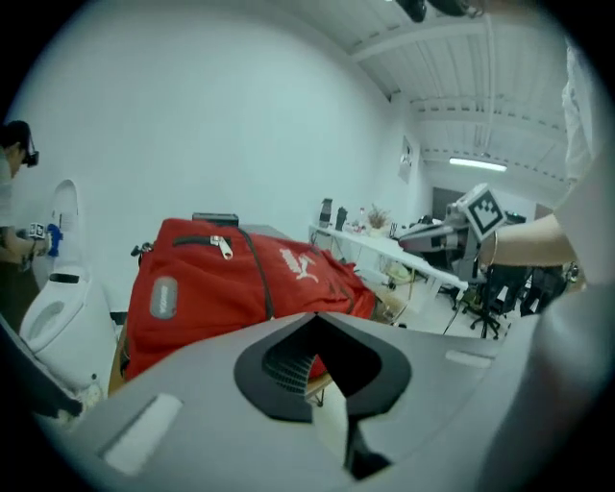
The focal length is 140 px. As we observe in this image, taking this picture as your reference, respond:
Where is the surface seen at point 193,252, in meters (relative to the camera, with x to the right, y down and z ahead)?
(-0.155, 0.010, 0.164)

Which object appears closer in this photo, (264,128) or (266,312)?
(266,312)

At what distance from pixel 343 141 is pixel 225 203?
3.923 feet

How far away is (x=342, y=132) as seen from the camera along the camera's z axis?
1163 millimetres

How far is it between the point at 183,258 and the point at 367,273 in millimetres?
1966

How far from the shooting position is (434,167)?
2915 millimetres

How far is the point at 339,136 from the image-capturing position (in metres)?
1.17

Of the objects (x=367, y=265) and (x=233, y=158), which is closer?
(x=233, y=158)

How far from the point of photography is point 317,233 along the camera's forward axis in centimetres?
119.7

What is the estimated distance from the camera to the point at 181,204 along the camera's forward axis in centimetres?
65.0

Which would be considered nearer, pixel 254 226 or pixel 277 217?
pixel 254 226

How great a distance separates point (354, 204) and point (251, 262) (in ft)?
5.21

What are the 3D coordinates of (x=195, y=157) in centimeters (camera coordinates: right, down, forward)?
(-64.5, -49.7, 61.8)

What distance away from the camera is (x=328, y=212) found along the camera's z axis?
3.847 ft

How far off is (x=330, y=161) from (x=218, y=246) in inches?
51.06

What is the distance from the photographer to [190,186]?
0.66 metres

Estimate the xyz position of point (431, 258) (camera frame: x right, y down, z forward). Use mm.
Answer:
(226, 24, 222)

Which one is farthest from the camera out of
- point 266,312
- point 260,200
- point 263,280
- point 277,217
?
point 277,217

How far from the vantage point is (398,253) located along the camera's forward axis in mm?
838

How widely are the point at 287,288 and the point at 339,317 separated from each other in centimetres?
12.3

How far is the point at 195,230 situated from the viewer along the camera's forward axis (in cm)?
19.2

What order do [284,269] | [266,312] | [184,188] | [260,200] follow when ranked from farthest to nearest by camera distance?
[260,200]
[184,188]
[284,269]
[266,312]

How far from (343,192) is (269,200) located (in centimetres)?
80.4
